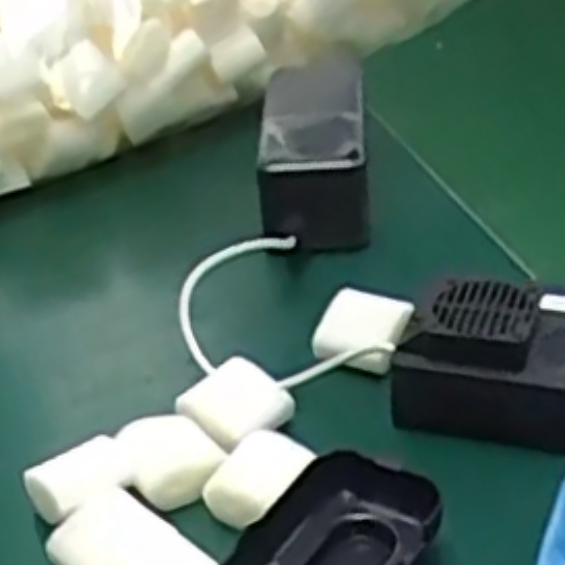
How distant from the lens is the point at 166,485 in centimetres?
43.3

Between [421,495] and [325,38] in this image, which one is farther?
[325,38]

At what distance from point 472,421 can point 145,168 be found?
322 mm

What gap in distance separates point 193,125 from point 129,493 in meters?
0.353

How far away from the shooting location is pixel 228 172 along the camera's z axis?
2.336 ft

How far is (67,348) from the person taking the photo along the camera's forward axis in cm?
60.7

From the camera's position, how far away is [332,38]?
73.1 cm

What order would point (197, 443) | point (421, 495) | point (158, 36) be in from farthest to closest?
1. point (158, 36)
2. point (197, 443)
3. point (421, 495)

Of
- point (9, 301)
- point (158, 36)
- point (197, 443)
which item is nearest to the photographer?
point (197, 443)

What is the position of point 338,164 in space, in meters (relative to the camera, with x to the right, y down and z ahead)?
(0.027, -0.058, 0.584)

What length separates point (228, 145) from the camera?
734 millimetres

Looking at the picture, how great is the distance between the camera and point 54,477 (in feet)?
1.417

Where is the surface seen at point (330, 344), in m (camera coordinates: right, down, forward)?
(0.020, 0.027, 0.505)

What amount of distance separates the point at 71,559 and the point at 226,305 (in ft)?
0.553

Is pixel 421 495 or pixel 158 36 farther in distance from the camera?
pixel 158 36

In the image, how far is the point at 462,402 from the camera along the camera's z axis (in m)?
0.459

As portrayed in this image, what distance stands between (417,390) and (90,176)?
307 mm

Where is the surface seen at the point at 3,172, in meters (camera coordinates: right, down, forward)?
(-0.158, -0.062, 0.665)

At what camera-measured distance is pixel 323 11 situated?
730 mm

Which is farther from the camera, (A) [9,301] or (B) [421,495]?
(A) [9,301]

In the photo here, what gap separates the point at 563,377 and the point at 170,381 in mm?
241

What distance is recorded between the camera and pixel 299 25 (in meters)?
0.720

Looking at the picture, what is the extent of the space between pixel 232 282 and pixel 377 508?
158 mm
